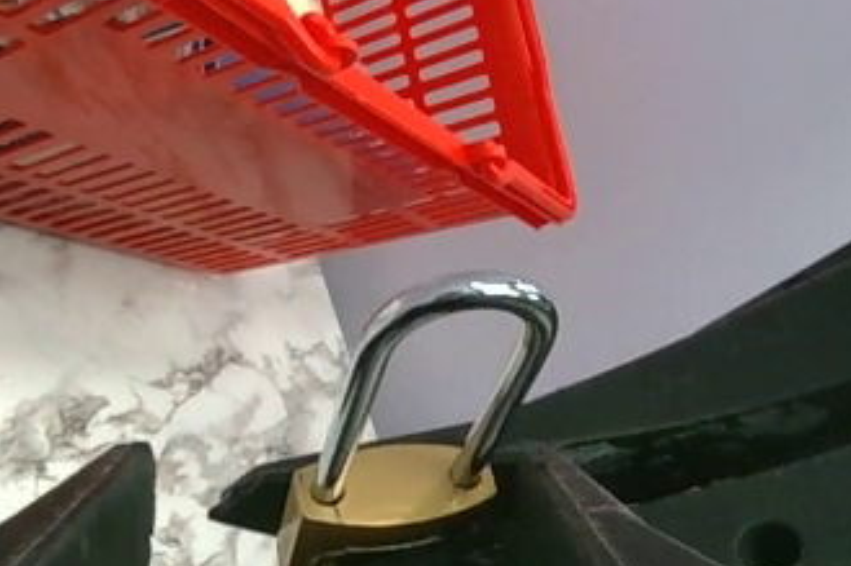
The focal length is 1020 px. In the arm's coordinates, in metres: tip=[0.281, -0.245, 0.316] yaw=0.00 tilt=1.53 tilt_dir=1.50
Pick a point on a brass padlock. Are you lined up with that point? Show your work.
Brass padlock: pixel (384, 497)
Going straight down, the gripper lands at: (333, 470)
Gap right in the image: about 0.004 m
Gap up in the image: about -0.004 m
Image right, in the arm's axes = (cos(yaw), sin(yaw)) = (cos(0.00), sin(0.00)) = (1.000, 0.000)
Image up, in the arm's axes = (-sin(yaw), cos(yaw)) = (0.000, 1.000)
Move = gap right * image right + gap up * image up = 0.004 * (1.000, 0.000) + (-0.004) * (0.000, 1.000) = (0.004, -0.004) m
Goal = tip + move = (0.281, -0.245) + (0.004, -0.004) = (0.285, -0.249) m
Distance to move = sqrt(0.004^2 + (-0.004)^2) = 0.006 m
Lined up (within 0.02 m)? 0.006 < 0.02, so yes
